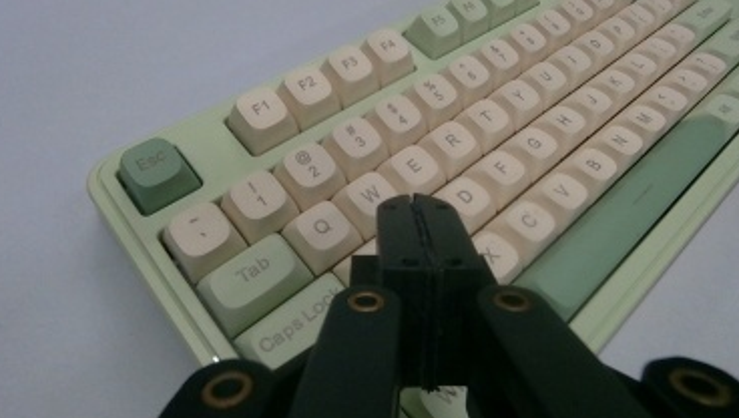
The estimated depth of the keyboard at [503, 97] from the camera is 167 mm.
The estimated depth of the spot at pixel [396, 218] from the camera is 91 mm.
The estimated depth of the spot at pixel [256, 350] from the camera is 108 mm.
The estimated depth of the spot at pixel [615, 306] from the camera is 131 mm.
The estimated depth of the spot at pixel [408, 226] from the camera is 88 mm.
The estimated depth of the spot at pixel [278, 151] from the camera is 146 mm.
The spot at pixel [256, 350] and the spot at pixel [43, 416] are 70 mm apart.
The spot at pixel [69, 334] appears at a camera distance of 136 mm.
